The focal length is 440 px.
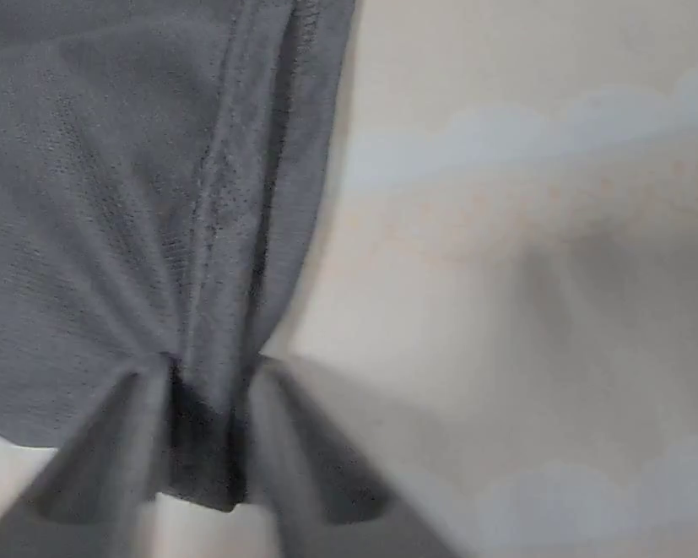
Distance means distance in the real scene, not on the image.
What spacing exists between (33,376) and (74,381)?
1.7cm

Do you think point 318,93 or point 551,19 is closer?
point 551,19

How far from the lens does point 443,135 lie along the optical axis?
3.89 inches

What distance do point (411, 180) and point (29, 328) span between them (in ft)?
0.423

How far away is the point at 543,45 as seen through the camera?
0.098 m

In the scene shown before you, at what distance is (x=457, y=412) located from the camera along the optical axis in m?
0.088

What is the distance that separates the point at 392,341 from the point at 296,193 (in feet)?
0.176

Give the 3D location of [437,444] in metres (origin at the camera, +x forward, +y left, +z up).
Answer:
(0.087, -0.017, -0.031)

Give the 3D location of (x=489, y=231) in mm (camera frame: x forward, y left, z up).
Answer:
(94, -29, 9)

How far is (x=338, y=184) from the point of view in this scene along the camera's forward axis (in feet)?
0.366

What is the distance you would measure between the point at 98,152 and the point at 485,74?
120mm

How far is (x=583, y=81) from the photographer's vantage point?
0.095 meters

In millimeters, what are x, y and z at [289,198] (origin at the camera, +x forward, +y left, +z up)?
(125, 17, 22)

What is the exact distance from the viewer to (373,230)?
9.8 cm

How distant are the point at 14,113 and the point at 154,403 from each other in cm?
12.7

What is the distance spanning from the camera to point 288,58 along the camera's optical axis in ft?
0.412

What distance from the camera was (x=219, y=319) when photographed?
117mm

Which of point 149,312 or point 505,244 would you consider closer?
point 505,244

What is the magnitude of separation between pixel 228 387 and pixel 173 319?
25 mm

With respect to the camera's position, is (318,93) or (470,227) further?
(318,93)

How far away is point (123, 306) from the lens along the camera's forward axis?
12.2cm
